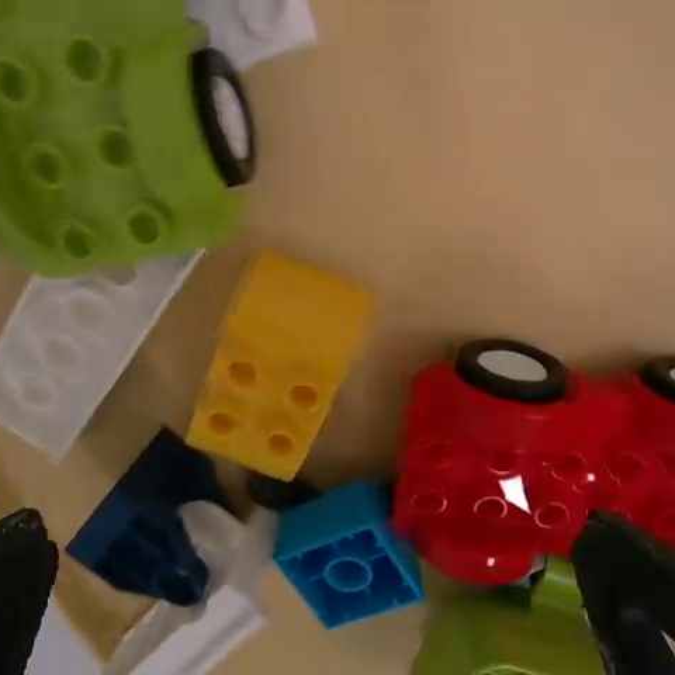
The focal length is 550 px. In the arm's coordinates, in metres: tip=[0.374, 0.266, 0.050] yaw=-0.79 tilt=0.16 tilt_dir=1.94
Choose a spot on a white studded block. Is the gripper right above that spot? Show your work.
White studded block: pixel (78, 345)
Going straight down, the gripper lands at: (338, 405)
Gap right in the picture ≈ -0.073 m
Gap up in the picture ≈ 0.010 m
Picture right, in the arm's axes = (cos(yaw), sin(yaw)) = (cos(-0.79), sin(-0.79)) = (0.704, -0.710)
Picture up, in the arm's axes = (-sin(yaw), cos(yaw)) = (0.710, 0.704)
Move = gap right * picture right + gap up * picture up = -0.073 * (0.704, -0.710) + 0.010 * (0.710, 0.704) = (-0.044, 0.059) m
New position = tip + move = (0.374, 0.266) + (-0.044, 0.059) = (0.330, 0.325) m
Distance to move = sqrt((-0.044)^2 + 0.059^2) = 0.074 m
Lined up (within 0.02 m)? 0.074 >= 0.02, so no
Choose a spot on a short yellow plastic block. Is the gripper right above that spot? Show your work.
Short yellow plastic block: pixel (284, 353)
Going straight down, the gripper lands at: (338, 405)
Gap right in the picture ≈ -0.013 m
Gap up in the picture ≈ 0.013 m
Picture right, in the arm's axes = (cos(yaw), sin(yaw)) = (cos(-0.79), sin(-0.79)) = (0.704, -0.710)
Picture up, in the arm's axes = (-sin(yaw), cos(yaw)) = (0.710, 0.704)
Move = gap right * picture right + gap up * picture up = -0.013 * (0.704, -0.710) + 0.013 * (0.710, 0.704) = (0.000, 0.018) m
New position = tip + move = (0.374, 0.266) + (0.000, 0.018) = (0.374, 0.284) m
Distance to move = sqrt(0.000^2 + 0.018^2) = 0.018 m
Lined up (within 0.02 m)? 0.018 < 0.02, so yes
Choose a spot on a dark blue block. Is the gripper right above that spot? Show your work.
Dark blue block: pixel (148, 522)
Going straight down, the gripper lands at: (338, 405)
Gap right in the picture ≈ -0.050 m
Gap up in the picture ≈ -0.033 m
Picture right, in the arm's axes = (cos(yaw), sin(yaw)) = (cos(-0.79), sin(-0.79)) = (0.704, -0.710)
Picture up, in the arm's axes = (-sin(yaw), cos(yaw)) = (0.710, 0.704)
Move = gap right * picture right + gap up * picture up = -0.050 * (0.704, -0.710) + (-0.033) * (0.710, 0.704) = (-0.059, 0.012) m
New position = tip + move = (0.374, 0.266) + (-0.059, 0.012) = (0.315, 0.278) m
Distance to move = sqrt((-0.059)^2 + 0.012^2) = 0.060 m
Lined up (within 0.02 m)? 0.060 >= 0.02, so no
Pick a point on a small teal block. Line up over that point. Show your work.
Small teal block: pixel (348, 556)
Going straight down, the gripper lands at: (338, 405)
Gap right in the picture ≈ 0.004 m
Gap up in the picture ≈ -0.043 m
Picture right, in the arm's axes = (cos(yaw), sin(yaw)) = (cos(-0.79), sin(-0.79)) = (0.704, -0.710)
Picture up, in the arm's axes = (-sin(yaw), cos(yaw)) = (0.710, 0.704)
Move = gap right * picture right + gap up * picture up = 0.004 * (0.704, -0.710) + (-0.043) * (0.710, 0.704) = (-0.028, -0.033) m
New position = tip + move = (0.374, 0.266) + (-0.028, -0.033) = (0.346, 0.233) m
Distance to move = sqrt((-0.028)^2 + (-0.033)^2) = 0.043 m
Lined up to begin with (within 0.02 m)? 0.043 >= 0.02, so no
